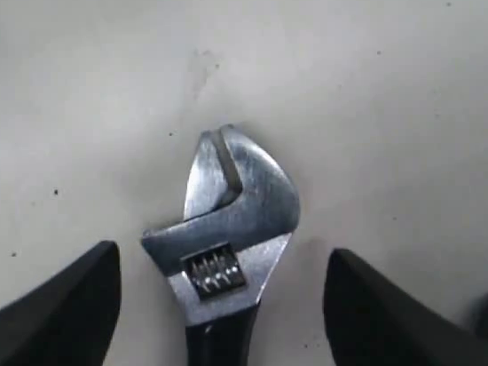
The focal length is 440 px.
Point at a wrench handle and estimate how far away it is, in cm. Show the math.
Location: (216, 343)
Opposite edges: (188, 351), (247, 351)
Span in pixels = 247 - 188 = 59 px
Actual span ≈ 1.9 cm
Depth = focal length · actual span / span in pixels = 440 · 1.9 / 59 = 14.2 cm
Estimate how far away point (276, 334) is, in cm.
15.0
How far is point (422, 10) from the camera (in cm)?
14.3
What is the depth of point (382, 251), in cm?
14.8
